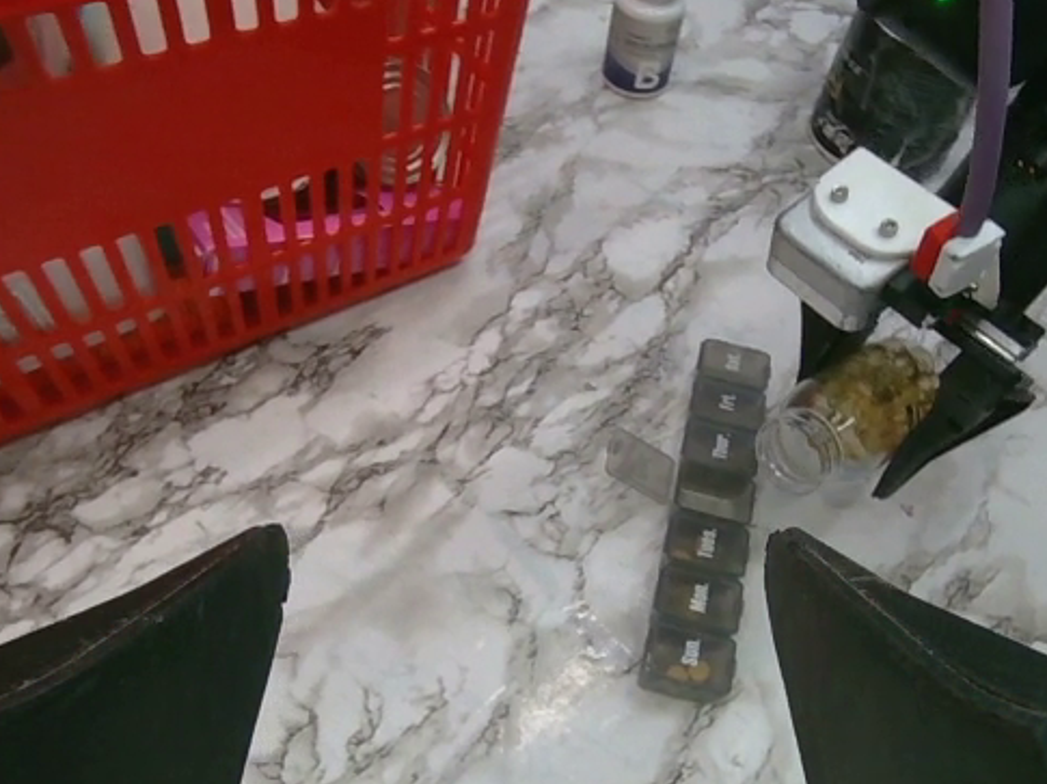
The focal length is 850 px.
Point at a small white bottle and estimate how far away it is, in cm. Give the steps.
Location: (648, 11)
Endpoints: (611, 16), (678, 32)
Size in the image = sqrt((678 - 611)**2 + (32 - 16)**2) = 69 px
Real size ~ 4.8 cm
Distance from the camera = focal length * real size / size in the image = 850 * 4.8 / 69 = 59.1 cm
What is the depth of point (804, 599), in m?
0.13
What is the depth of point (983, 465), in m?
0.47
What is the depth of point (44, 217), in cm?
31.9
